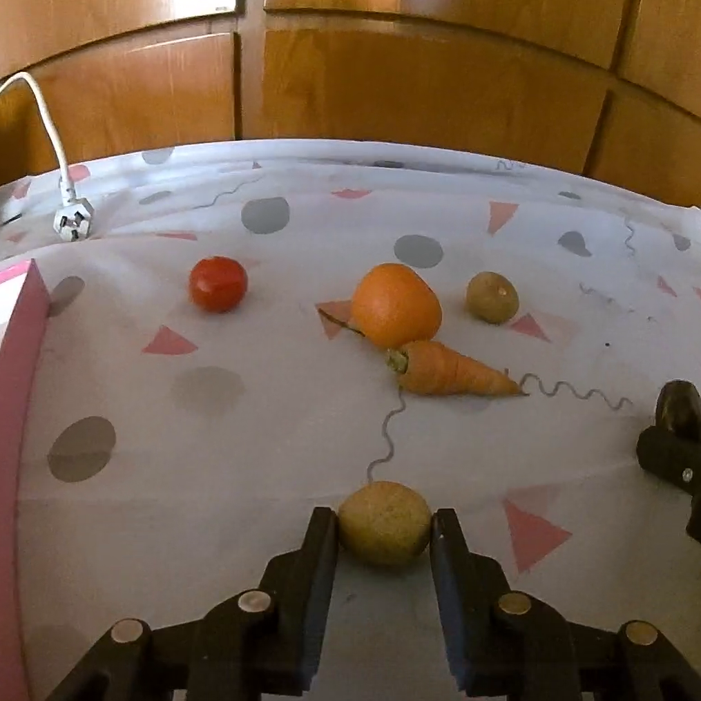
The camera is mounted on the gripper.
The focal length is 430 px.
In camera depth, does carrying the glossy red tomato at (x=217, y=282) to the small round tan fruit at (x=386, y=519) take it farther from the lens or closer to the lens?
Closer.
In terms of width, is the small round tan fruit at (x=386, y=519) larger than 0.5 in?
Yes.
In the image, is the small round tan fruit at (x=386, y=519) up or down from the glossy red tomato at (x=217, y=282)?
Down.
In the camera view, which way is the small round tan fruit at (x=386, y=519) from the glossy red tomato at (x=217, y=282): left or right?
Right.
